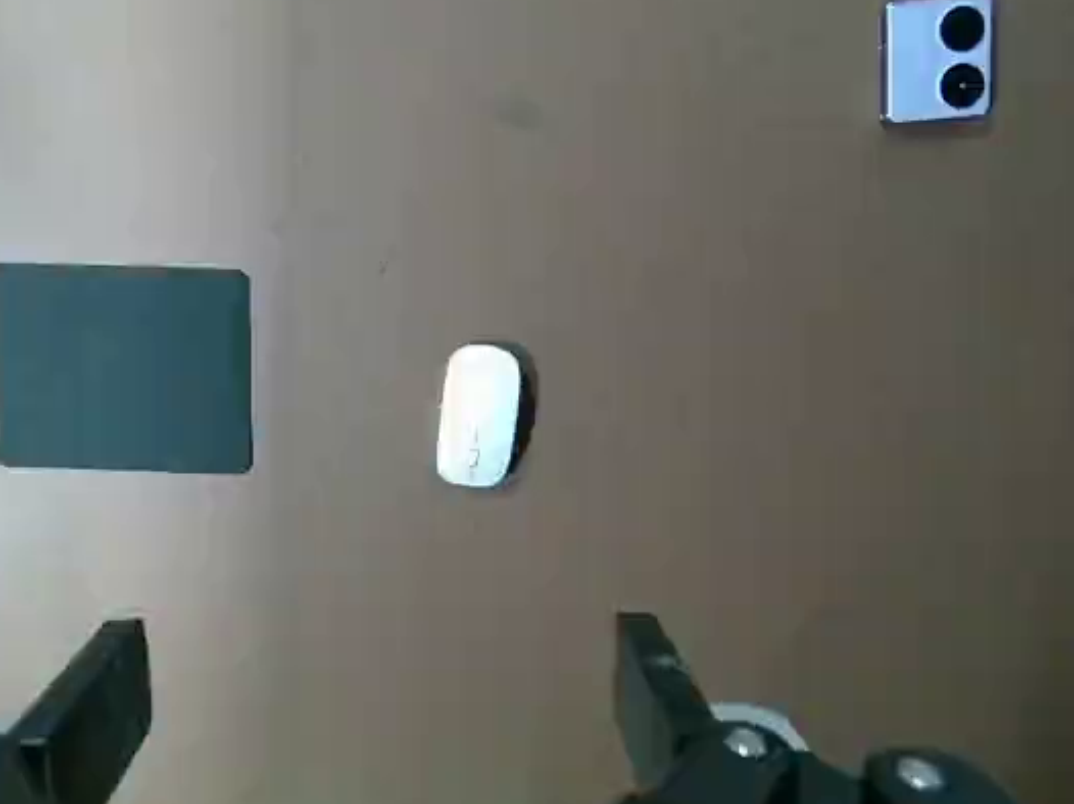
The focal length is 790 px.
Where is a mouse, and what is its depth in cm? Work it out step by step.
Location: (484, 374)
Edges: (474, 487), (485, 342)
Span in the image = √((485 − 474)² + (487 − 342)²) = 145 px
Real span ≈ 11.5 cm
Depth = focal length × real span ÷ span in the image = 790 × 11.5 ÷ 145 = 62.7 cm
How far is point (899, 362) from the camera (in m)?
0.61
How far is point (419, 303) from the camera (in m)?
0.61
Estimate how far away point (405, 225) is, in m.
0.60
